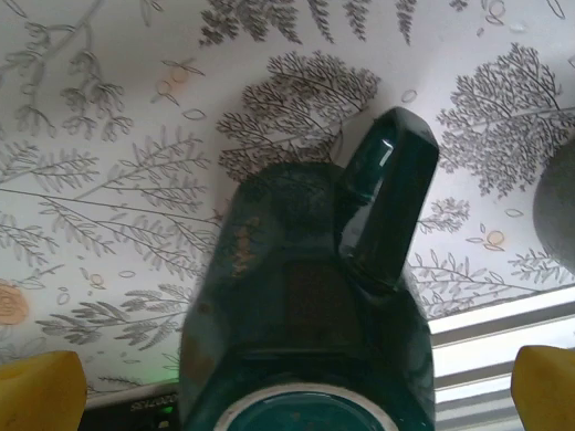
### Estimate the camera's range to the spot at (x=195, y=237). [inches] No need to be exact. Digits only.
8

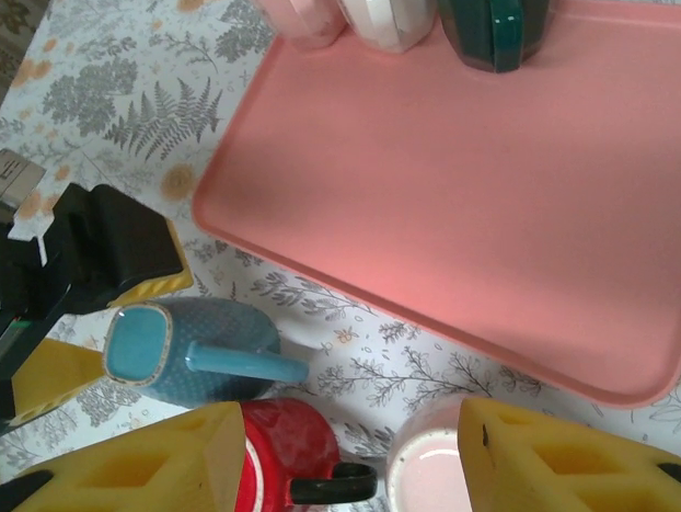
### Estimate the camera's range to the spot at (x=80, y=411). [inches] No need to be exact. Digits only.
15

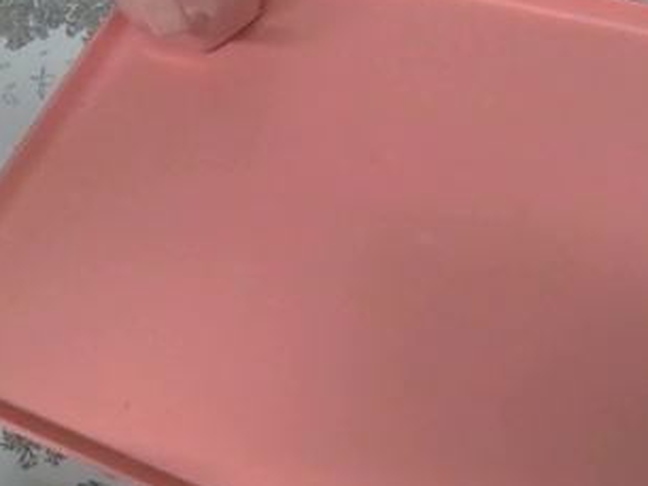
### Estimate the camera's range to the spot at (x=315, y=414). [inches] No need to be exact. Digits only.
12

